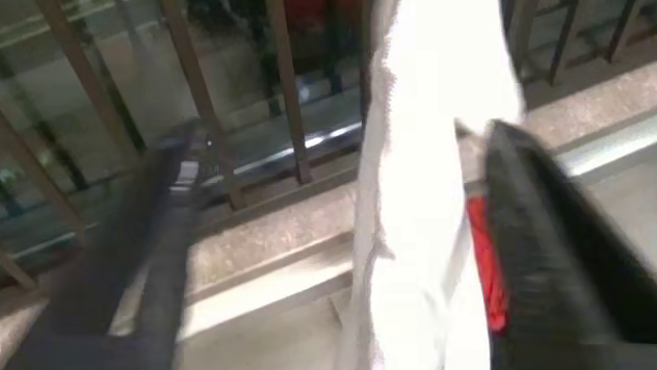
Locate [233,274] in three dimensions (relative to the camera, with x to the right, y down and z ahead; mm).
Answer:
(-163, 153, 1149)

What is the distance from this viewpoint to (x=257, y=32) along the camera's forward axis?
92.1 centimetres

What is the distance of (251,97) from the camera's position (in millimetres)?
1026

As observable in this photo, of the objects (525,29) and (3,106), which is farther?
(525,29)

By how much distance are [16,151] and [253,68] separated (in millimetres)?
348

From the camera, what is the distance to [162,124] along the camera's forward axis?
98.4 cm

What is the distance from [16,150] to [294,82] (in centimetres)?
41.4

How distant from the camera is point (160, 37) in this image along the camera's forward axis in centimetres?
85.6

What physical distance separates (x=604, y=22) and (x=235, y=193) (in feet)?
2.41

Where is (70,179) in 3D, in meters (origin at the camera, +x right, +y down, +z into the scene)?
(-0.389, -0.009, 0.992)

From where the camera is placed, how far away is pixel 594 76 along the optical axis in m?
1.29

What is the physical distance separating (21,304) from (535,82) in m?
1.00

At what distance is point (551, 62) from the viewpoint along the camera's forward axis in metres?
1.26

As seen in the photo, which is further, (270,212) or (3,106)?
(270,212)

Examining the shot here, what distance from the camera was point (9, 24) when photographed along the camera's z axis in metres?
0.73

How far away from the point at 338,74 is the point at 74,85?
0.41 meters

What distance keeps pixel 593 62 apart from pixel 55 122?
38.10 inches

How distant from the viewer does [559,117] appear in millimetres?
1291

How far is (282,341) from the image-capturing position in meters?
1.34

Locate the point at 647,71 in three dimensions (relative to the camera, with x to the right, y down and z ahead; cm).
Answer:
(61.8, -22.3, 134.2)
